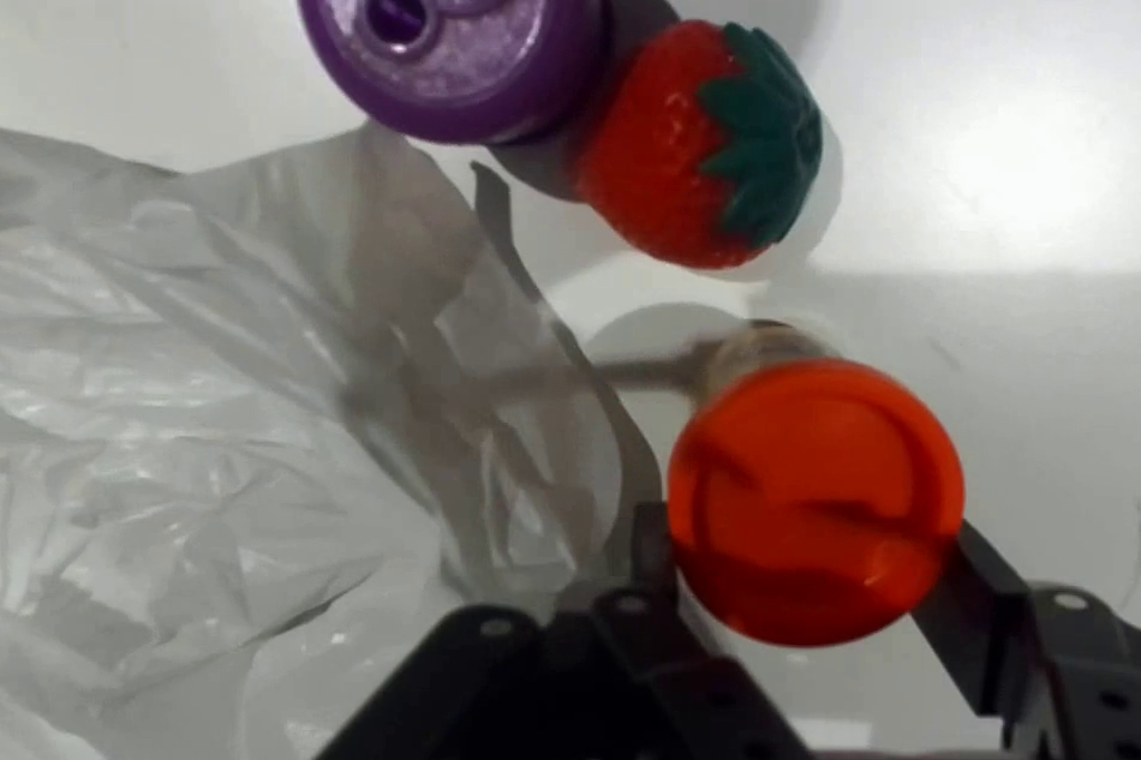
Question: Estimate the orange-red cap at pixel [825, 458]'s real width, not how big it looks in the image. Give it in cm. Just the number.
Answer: 4.9

